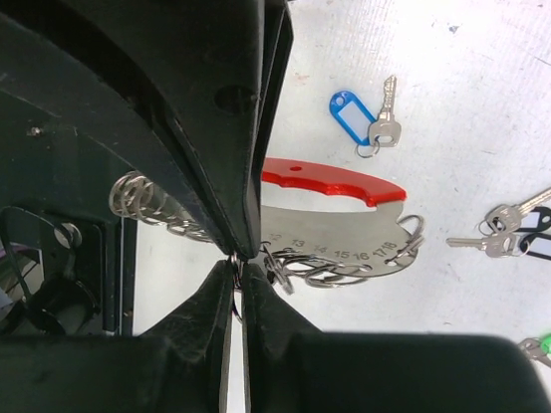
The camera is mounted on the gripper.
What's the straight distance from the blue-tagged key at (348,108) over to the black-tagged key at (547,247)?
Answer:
20.1 centimetres
